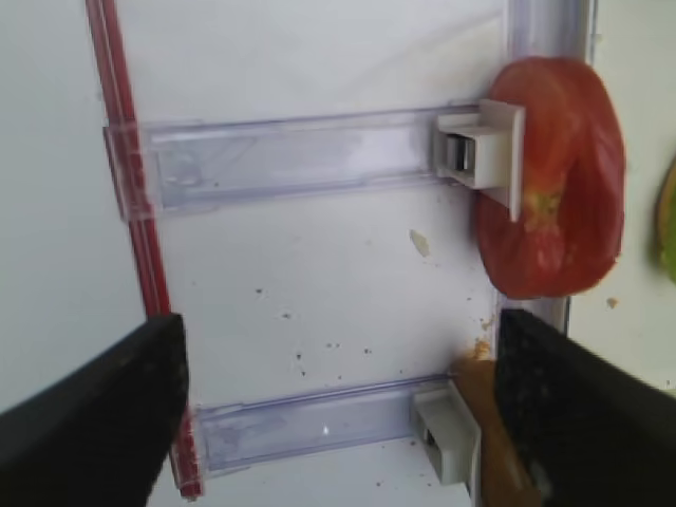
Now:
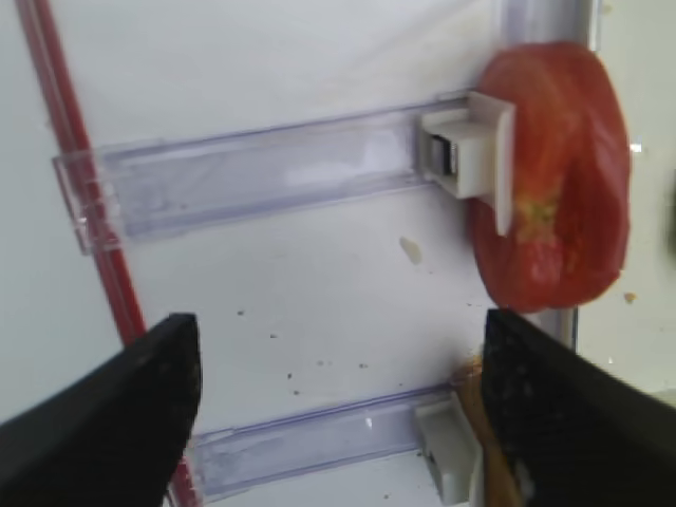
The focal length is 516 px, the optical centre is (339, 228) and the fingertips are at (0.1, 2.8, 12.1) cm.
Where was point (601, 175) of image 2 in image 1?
[600, 172]
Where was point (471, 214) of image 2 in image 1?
[476, 212]
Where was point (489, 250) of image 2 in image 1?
[492, 244]
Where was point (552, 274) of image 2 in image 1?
[555, 260]
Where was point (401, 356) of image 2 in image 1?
[404, 343]
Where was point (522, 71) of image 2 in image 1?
[531, 77]
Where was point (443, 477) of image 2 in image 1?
[442, 455]
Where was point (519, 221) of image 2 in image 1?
[526, 212]
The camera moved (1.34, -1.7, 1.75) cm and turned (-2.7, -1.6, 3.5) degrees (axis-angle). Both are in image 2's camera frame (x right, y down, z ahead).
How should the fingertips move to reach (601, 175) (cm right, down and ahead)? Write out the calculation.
In image 1: (600, 172)
Lens distortion: small
Corrected for the turn = (600, 172) rotated by (2.7, 1.6, -3.5) degrees = (616, 130)
Parallax in y = 130 - 175 = -45 px
Pixels from centre = 130 - 228 = -98 px
Depth = (focal length * move down - pixels from centre * move ahead) / parallax = (516 * (-1.7) - (-98) * 1.75) / (-45) = (-877.2 - (-171.5)) / (-45) = -705.7 / (-45) = 15.7 cm
Right of the camera = (x - centre x) * depth / focal length = (601 - 339) * 15.7 / 516 = 8.0 cm
Down from the camera = (y - centre y) * depth / focal length = (175 - 228) * 15.7 / 516 = -1.6 cm
Offset = (right, down, depth) - fingertips = (8.0, -1.6, 15.7) - (0.1, 2.8, 12.1) = (7.9, -4.4, 3.6) cm
Is that point where the fingertips would close? no
